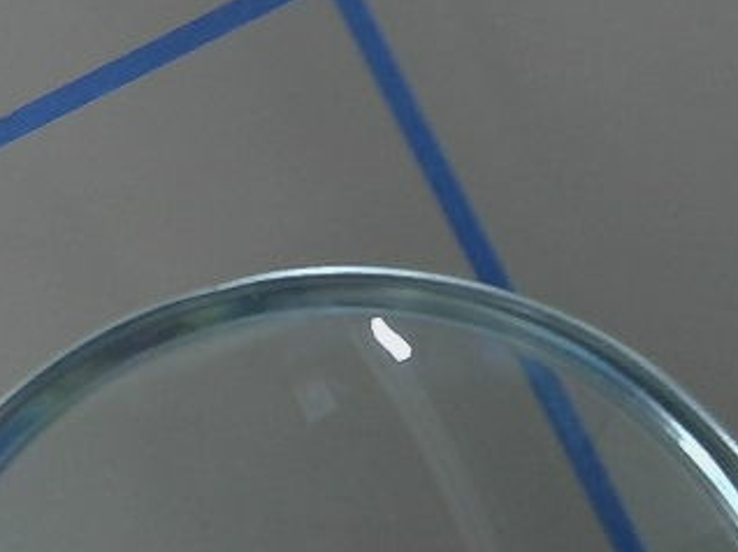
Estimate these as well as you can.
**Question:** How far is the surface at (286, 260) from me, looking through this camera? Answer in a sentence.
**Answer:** The depth is 389 mm.

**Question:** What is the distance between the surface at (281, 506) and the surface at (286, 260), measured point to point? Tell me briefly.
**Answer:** Estimated: 86 mm.

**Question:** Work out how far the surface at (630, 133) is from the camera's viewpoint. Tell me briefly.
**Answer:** Estimated at 385 mm.

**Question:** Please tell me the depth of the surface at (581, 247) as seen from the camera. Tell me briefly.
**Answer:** Approximately 386 mm.

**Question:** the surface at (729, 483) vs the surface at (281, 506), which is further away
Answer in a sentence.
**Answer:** The surface at (281, 506) is further away.

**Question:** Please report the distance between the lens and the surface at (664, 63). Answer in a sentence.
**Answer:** I'd estimate 384 mm.

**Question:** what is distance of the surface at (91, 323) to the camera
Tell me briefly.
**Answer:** Depth: 391 mm.

